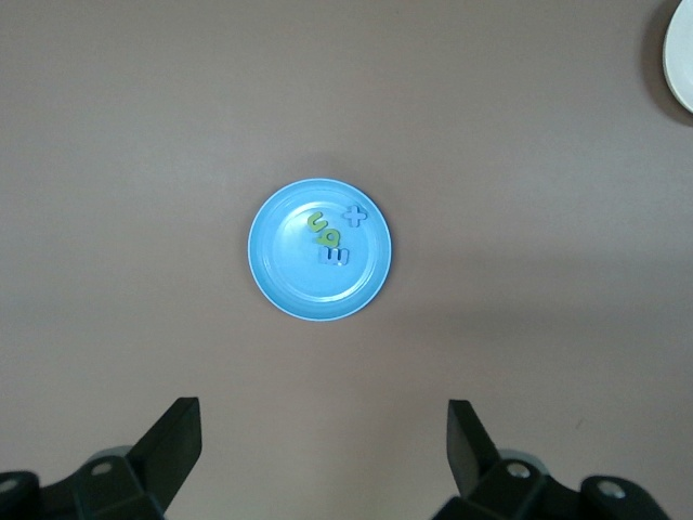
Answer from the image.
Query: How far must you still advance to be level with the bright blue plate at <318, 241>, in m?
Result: 0.444 metres in the pointing direction.
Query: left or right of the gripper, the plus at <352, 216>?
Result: Right, that's it.
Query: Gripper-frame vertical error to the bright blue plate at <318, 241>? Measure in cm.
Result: Go 5.7 centimetres up.
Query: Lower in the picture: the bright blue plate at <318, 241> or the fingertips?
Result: In the picture, the fingertips appear lower than the bright blue plate at <318, 241>.
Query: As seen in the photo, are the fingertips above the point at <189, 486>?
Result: Yes.
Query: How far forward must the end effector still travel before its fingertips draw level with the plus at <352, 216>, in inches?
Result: Around 17.3 inches forward.
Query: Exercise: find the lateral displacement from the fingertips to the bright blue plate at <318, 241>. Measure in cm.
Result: It's 3.5 centimetres left.
